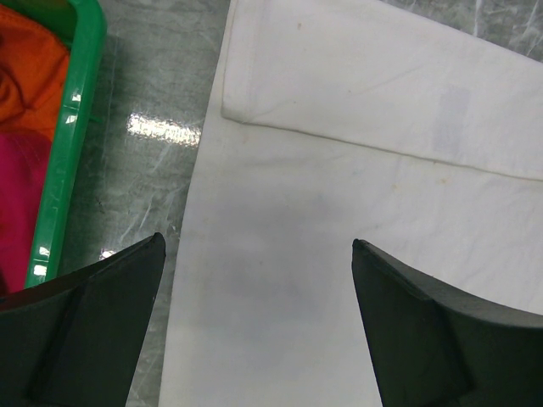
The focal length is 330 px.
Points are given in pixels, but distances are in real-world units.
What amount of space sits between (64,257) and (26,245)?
49 mm

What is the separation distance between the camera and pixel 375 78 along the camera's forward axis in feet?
0.879

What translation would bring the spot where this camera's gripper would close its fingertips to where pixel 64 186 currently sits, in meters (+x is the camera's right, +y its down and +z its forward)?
(-0.102, -0.028, 0.023)

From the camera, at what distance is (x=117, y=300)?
0.345ft

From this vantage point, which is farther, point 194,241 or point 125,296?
point 194,241

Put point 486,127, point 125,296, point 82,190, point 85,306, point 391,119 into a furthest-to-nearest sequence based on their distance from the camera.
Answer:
point 486,127 → point 391,119 → point 82,190 → point 125,296 → point 85,306

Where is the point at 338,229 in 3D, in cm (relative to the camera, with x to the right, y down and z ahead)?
(5.8, 2.0, 27.9)

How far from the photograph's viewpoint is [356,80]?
0.264 metres

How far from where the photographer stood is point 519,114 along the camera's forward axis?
0.305 meters

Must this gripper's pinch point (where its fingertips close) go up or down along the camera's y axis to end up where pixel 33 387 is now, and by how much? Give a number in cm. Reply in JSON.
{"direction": "down", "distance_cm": 2.2}

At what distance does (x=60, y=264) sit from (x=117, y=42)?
16.0 cm

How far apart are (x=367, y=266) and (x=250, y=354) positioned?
186 mm

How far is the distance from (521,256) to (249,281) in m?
0.277

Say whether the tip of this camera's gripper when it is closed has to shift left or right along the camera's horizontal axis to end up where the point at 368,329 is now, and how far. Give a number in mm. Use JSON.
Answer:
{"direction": "right", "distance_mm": 43}

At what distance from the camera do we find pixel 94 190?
0.233 metres

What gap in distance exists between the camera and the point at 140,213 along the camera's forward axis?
24.2 centimetres

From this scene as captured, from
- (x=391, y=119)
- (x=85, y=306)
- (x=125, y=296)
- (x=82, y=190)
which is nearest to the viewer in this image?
(x=85, y=306)

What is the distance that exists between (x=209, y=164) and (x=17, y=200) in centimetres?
11.9

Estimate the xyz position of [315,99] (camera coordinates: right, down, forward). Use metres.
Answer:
(0.035, -0.082, 0.257)

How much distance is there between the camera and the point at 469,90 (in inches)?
11.41

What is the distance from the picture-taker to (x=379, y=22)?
26.4 cm

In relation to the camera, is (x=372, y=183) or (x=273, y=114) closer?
(x=273, y=114)

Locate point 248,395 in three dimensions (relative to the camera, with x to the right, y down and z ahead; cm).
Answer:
(-1.9, 15.9, 27.6)

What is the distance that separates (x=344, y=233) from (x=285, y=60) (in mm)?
145

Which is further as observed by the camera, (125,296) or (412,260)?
(412,260)

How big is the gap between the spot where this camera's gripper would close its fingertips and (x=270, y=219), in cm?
11.5

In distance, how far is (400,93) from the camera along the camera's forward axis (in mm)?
275
